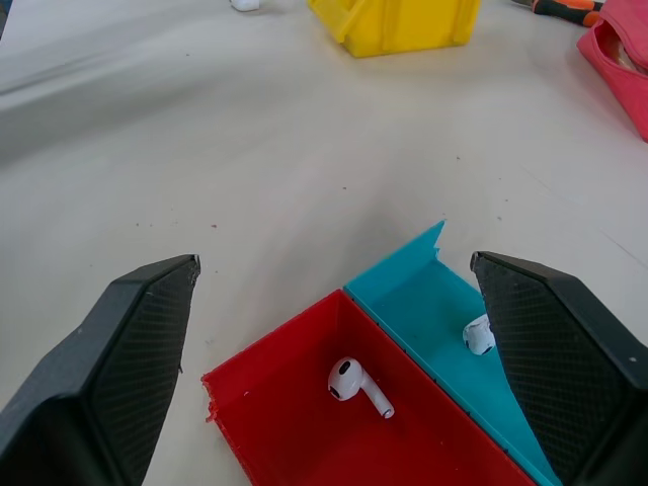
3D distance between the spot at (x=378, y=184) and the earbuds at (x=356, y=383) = 15.2 cm
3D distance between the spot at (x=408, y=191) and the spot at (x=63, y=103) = 32.0 cm
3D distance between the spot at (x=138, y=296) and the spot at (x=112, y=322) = 0.7 cm
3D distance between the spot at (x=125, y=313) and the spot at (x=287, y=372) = 12.5 cm
